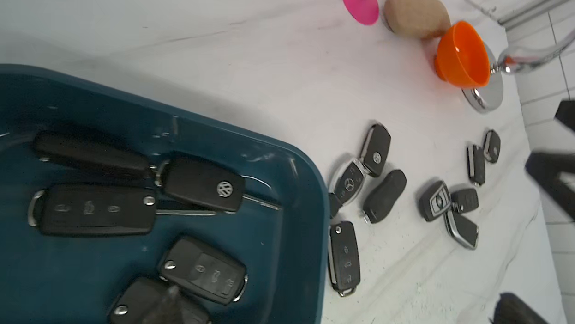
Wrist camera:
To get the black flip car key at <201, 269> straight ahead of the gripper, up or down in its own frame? Down
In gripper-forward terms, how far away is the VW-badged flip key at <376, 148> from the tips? 11.2 inches
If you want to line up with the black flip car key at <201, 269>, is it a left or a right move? Left
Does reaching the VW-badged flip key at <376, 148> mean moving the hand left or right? Right
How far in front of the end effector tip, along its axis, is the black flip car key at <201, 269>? 4.1 inches
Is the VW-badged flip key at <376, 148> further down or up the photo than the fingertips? Up
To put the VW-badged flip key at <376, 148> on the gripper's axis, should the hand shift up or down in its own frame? Down
